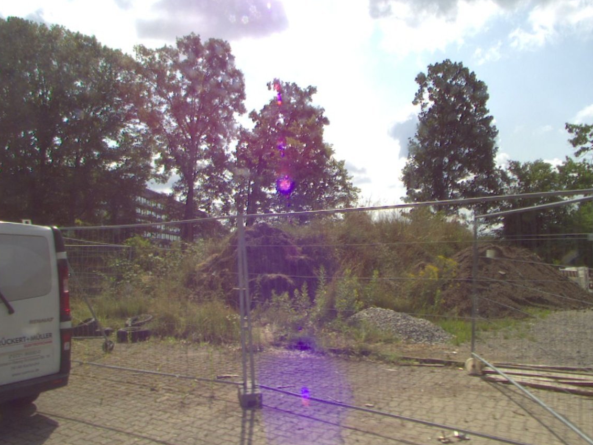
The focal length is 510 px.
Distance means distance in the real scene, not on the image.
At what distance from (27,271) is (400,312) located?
8528 millimetres

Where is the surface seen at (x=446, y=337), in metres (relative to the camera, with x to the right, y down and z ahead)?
(2.74, 2.02, 9.35)

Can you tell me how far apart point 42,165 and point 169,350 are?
5990 cm

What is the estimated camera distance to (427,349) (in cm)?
801

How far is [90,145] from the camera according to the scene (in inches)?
2191

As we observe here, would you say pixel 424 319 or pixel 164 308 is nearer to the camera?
pixel 164 308

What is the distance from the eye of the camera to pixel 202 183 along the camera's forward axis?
59.7m

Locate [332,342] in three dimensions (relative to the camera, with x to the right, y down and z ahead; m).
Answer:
(0.60, 1.92, 8.50)

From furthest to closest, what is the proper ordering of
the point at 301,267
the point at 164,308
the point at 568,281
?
the point at 568,281 > the point at 301,267 > the point at 164,308

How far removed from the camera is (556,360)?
24.9 ft

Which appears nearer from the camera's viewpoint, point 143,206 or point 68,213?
point 143,206

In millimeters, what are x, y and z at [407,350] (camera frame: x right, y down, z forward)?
(1816, 2024, 8352)

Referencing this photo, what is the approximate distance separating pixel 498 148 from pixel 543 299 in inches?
1550

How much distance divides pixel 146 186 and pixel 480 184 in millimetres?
37259

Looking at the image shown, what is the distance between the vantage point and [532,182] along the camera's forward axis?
48.3 metres

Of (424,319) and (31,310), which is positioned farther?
(424,319)

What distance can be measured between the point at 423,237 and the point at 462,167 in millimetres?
41507

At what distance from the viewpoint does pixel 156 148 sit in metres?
60.2

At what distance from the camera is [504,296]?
15066mm

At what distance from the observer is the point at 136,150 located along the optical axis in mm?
65463

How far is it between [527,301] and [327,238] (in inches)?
249

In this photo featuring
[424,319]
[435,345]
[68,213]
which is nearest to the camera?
[435,345]

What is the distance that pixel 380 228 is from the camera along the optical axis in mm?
16002
